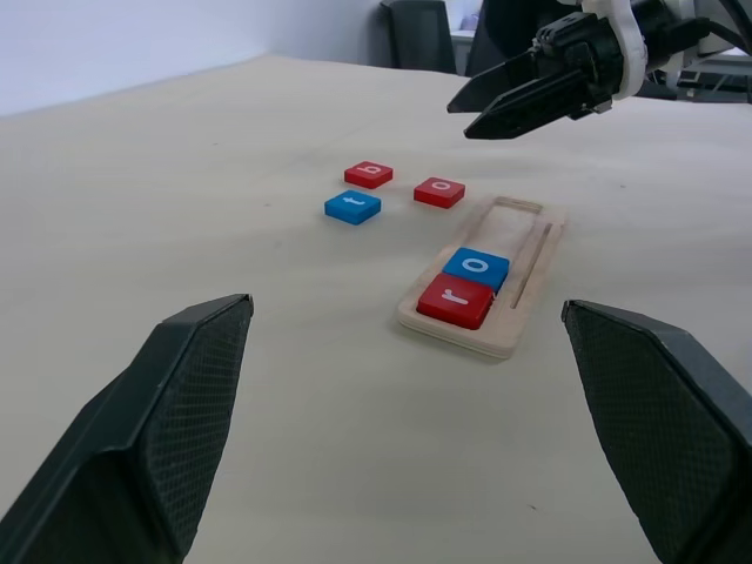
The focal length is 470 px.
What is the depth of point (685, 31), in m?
0.253
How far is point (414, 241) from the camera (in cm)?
31.7
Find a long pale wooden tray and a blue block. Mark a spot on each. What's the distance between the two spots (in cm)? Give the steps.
Long pale wooden tray: at (529, 243), depth ≈ 31.4 cm
Blue block: at (350, 206), depth ≈ 33.6 cm
Difference across the image ≈ 12.6 cm
Depth difference = 33.6 - 31.4 = 2.2 cm
Distance = sqrt(difference across the image^2 + depth difference^2) = sqrt(12.6^2 + 2.2^2) = 12.8 cm
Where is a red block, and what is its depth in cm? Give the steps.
Pixel: (461, 302)
Edge pixels: (426, 290), (487, 311)
Apparent size = sqrt((487 - 426)^2 + (311 - 290)^2) = 65 px
Physical size ≈ 3.3 cm
Distance = focal length * physical size / apparent size = 470 * 3.3 / 65 = 23.9 cm
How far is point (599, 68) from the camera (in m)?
0.252
